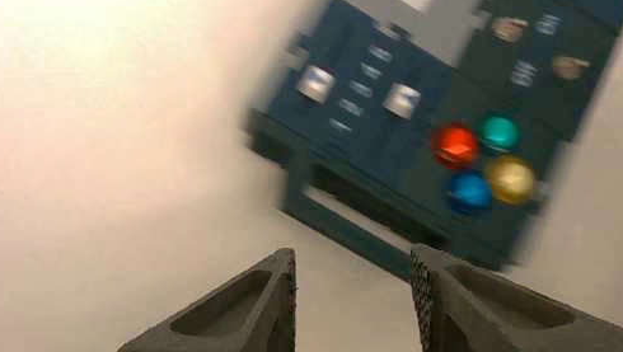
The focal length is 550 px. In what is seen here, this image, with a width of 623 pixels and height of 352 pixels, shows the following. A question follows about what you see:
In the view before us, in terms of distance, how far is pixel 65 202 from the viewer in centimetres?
40.9

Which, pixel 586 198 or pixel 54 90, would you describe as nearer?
pixel 54 90

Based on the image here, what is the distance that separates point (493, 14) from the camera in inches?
15.74

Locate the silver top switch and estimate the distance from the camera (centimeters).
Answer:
[507,28], 40.0 centimeters

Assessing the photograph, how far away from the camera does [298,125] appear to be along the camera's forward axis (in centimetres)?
36.2

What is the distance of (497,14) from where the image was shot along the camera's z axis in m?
0.400

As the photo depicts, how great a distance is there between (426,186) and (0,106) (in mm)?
317

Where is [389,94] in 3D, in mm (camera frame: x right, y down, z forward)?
(54, -56, 377)

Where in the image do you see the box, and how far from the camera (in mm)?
[443, 80], 386 mm

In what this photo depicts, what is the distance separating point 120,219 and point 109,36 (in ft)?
0.472

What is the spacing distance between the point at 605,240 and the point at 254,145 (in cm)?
32.1

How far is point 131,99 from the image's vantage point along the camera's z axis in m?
0.427

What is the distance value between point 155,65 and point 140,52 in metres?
0.015

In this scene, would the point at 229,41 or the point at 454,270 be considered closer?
the point at 454,270

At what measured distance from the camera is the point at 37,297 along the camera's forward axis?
39.7 cm

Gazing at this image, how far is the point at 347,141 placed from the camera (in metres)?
0.367

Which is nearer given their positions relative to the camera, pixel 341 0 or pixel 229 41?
pixel 341 0

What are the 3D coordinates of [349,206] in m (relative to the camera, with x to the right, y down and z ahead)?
(0.029, 0.023, 0.421)

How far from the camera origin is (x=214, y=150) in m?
0.434
